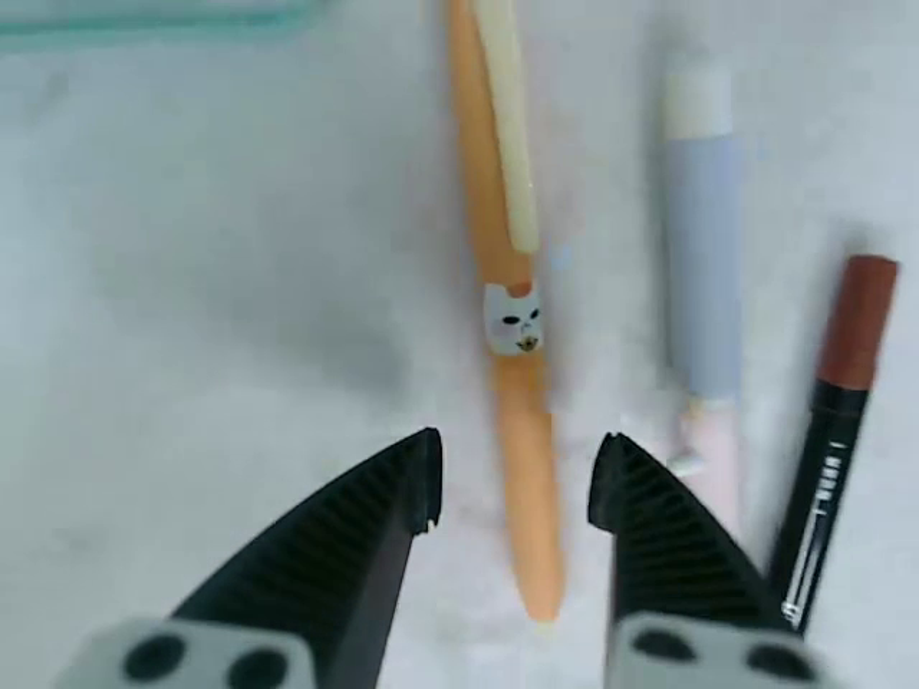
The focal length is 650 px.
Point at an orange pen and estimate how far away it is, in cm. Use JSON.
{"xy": [510, 329], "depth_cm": 12.9}
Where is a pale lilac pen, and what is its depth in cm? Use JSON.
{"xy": [705, 300], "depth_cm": 13.2}
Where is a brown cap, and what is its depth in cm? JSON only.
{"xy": [860, 323], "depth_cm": 12.9}
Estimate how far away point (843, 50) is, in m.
0.123
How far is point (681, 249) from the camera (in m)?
0.130
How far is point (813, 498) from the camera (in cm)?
14.5
